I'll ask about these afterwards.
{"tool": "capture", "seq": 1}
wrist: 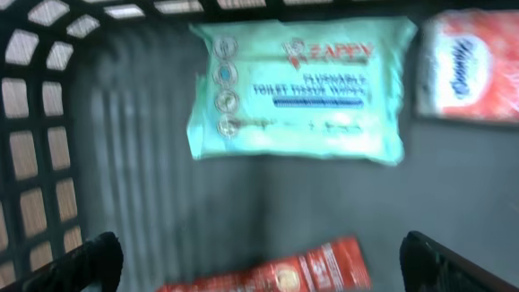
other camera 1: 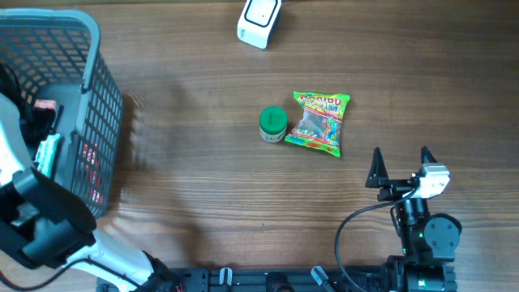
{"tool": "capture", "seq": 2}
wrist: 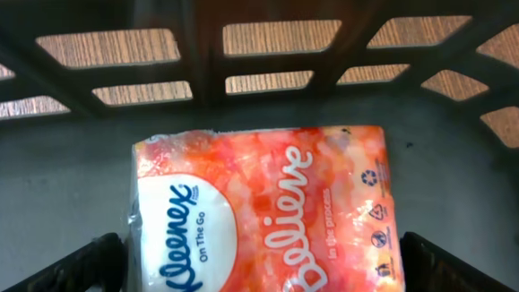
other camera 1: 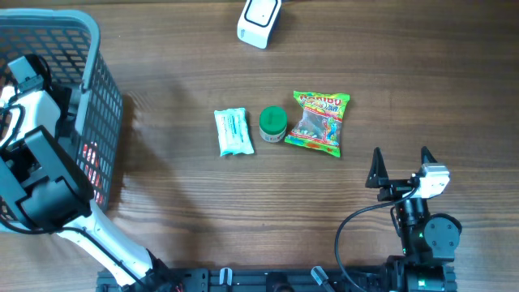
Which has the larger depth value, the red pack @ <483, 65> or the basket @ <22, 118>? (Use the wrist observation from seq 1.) the basket
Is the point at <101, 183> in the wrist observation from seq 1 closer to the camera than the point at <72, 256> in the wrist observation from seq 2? no
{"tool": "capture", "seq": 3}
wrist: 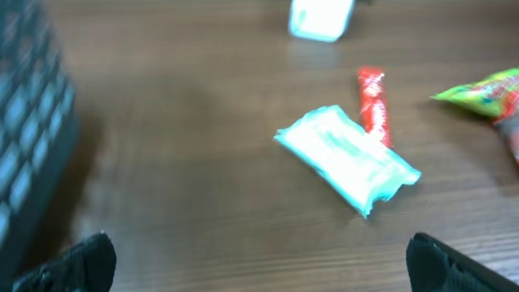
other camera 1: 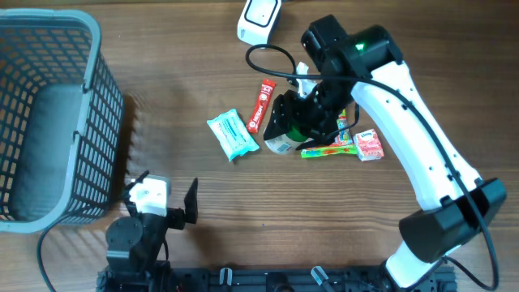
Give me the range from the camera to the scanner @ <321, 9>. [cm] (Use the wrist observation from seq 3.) 46.6 cm
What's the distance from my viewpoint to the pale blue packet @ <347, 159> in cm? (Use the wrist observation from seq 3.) 27.9 cm
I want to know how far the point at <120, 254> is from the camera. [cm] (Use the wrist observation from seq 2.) 10.0 cm
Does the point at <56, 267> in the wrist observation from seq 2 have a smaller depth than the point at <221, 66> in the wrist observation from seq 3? yes
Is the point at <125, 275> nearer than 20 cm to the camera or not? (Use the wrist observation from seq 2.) yes
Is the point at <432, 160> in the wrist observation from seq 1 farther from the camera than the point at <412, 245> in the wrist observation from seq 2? yes
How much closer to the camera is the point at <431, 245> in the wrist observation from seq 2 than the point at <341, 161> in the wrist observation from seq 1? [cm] 10.2 cm
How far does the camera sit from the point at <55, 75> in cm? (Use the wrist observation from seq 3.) 27.3 cm
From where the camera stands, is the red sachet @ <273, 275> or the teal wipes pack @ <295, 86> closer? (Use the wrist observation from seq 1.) the teal wipes pack
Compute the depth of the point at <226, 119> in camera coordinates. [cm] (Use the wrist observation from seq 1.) 17.1 cm
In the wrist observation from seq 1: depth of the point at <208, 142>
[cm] 17.7 cm
